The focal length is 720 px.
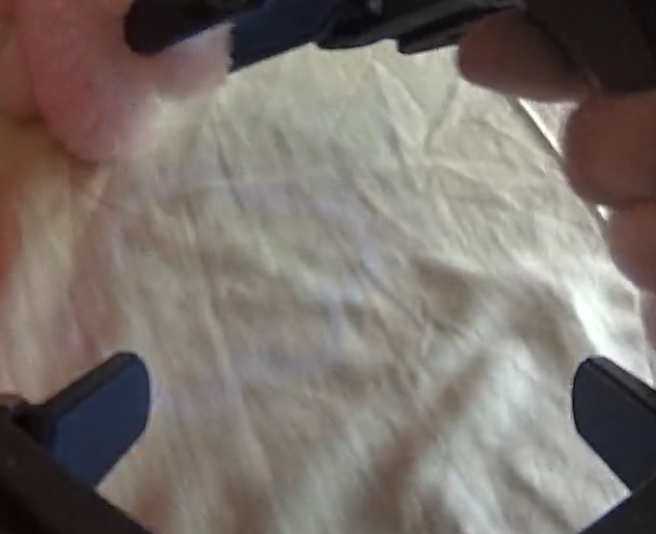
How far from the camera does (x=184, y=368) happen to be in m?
0.191

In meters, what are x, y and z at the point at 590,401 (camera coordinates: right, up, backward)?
(0.047, -0.025, -0.123)

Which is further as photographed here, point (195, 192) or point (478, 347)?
point (195, 192)

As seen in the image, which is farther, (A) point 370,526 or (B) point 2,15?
(B) point 2,15

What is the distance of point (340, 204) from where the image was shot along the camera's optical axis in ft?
0.726

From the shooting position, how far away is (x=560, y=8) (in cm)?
12.6

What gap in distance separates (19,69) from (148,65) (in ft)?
0.179

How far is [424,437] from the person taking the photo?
0.183 meters

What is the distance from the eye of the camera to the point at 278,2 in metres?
0.195

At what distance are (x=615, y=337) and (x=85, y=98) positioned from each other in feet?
0.574

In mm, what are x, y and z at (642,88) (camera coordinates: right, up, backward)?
(56, 31, -117)

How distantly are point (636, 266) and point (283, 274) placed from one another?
11.3 cm

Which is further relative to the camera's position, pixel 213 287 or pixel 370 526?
pixel 213 287

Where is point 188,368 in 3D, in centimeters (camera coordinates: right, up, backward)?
(-3.8, -2.8, -19.1)

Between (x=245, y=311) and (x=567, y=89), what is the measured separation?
0.348 ft

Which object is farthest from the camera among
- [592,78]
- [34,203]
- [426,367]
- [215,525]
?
[34,203]

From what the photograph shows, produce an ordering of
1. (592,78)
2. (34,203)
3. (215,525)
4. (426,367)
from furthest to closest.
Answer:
1. (34,203)
2. (426,367)
3. (215,525)
4. (592,78)

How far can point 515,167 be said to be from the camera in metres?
0.232

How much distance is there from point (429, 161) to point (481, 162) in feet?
0.058

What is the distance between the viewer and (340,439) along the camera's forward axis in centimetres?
18.3

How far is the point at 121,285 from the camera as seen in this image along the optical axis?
0.204m

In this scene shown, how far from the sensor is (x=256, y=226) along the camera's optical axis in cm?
21.6

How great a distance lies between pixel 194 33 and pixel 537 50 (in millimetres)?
93
